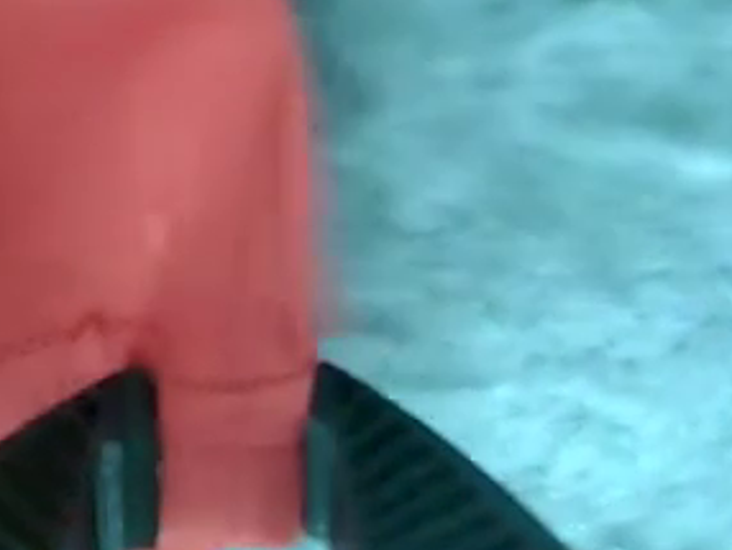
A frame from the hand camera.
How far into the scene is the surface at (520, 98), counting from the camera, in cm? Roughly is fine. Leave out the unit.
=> 13
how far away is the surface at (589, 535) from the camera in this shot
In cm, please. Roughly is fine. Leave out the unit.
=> 16
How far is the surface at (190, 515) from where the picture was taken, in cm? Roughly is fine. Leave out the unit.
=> 13
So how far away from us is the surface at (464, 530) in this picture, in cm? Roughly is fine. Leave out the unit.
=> 11
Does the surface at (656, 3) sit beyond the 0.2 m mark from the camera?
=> No.
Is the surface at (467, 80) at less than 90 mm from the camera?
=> No.
